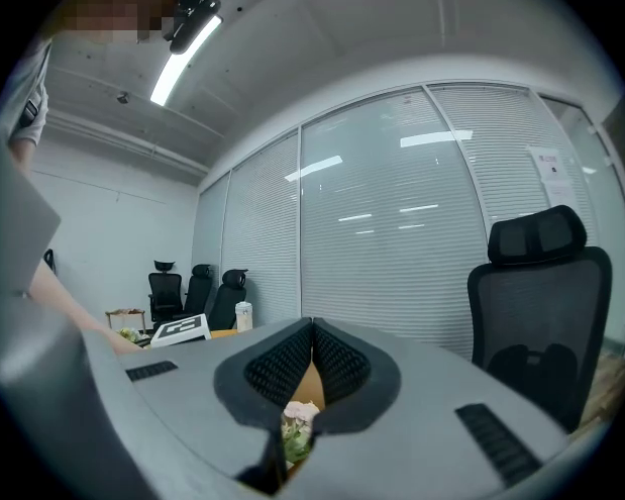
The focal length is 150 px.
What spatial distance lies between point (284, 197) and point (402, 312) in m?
1.100

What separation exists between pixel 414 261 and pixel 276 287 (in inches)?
35.85

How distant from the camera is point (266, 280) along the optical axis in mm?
1157

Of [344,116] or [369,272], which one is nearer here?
[369,272]

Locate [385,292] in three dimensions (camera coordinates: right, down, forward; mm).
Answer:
(373, 220, 726)

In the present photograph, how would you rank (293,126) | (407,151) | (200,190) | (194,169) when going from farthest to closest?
(200,190), (194,169), (293,126), (407,151)

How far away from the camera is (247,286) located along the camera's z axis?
50.04 inches

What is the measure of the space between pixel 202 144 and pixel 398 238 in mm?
3494

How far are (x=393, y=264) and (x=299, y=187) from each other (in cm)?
82.1

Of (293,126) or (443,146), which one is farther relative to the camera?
(293,126)

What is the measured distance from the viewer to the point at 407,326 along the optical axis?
64.5cm

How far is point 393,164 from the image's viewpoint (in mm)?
746

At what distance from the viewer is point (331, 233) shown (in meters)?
0.915

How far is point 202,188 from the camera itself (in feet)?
7.145

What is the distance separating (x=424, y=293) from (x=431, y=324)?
0.533 ft

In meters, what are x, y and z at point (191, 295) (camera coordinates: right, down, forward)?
(-1.488, 0.566, 1.558)

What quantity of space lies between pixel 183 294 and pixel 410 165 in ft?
10.480

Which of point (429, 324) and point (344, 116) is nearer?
point (429, 324)

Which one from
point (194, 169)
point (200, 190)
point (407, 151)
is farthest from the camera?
point (200, 190)

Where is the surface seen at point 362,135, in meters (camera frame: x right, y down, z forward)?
(0.340, -0.772, 0.853)

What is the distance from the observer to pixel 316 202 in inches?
39.02

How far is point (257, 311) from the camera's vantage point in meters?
1.178

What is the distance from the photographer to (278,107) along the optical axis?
138.7 cm
